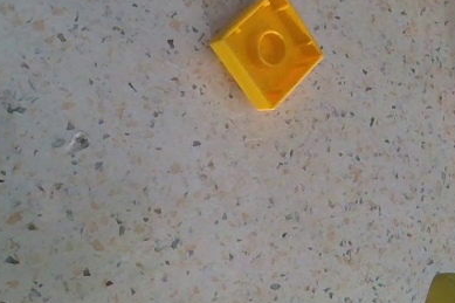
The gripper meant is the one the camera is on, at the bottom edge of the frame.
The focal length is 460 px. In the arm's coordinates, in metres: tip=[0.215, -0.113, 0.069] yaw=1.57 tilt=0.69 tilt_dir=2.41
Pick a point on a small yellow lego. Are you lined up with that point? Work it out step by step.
Small yellow lego: at (268, 50)
Where the gripper would land, going straight down: (108, 237)
Error right in the image ≈ 0.053 m
Error up in the image ≈ 0.063 m
Image right, in the arm's axes = (cos(yaw), sin(yaw)) = (cos(1.57), sin(1.57)) = (0.001, 1.000)
Image up, in the arm's axes = (-sin(yaw), cos(yaw)) = (-1.000, 0.001)
Move = error right × image right + error up × image up = 0.053 × (0.001, 1.000) + 0.063 × (-1.000, 0.001) = (-0.063, 0.053) m
New position = tip + move = (0.215, -0.113) + (-0.063, 0.053) = (0.152, -0.060) m
Length of the move = √((-0.063)² + 0.053²) = 0.082 m
Lined up (within 0.02 m)? 0.082 ≥ 0.02, so no
